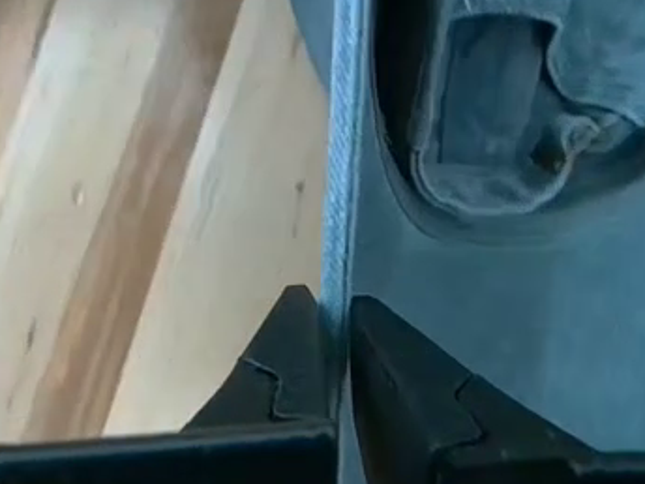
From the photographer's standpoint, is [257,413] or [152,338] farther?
[152,338]

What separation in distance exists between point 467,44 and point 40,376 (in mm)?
138

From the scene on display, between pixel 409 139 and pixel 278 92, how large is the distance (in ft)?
0.134

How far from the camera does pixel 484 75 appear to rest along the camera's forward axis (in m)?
0.163

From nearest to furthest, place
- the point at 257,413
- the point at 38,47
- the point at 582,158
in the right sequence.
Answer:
the point at 257,413 → the point at 38,47 → the point at 582,158

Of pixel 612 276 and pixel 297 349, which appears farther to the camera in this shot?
pixel 612 276

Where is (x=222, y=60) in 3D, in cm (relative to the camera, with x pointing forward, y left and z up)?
(16.1, 2.7, 4.8)

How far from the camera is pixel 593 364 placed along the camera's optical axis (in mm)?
175

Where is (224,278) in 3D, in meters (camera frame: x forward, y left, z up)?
(0.161, 0.026, -0.010)

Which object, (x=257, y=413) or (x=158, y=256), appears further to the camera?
(x=158, y=256)

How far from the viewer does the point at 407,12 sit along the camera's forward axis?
0.133 meters

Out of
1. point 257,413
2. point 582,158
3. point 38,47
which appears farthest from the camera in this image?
point 582,158

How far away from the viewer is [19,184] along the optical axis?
0.480 feet

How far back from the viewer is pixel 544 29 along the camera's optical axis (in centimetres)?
16.2

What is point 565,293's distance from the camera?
0.568 ft

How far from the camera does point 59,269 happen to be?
0.490 feet

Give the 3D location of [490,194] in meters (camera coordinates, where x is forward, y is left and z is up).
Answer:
(0.162, -0.044, 0.013)

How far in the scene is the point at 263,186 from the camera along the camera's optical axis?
16.4 cm

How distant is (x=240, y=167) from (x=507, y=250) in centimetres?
7.6

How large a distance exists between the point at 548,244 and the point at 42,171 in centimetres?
13.5

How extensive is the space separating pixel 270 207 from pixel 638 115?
0.345ft

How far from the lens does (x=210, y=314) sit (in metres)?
0.160

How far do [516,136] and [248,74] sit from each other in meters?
0.075
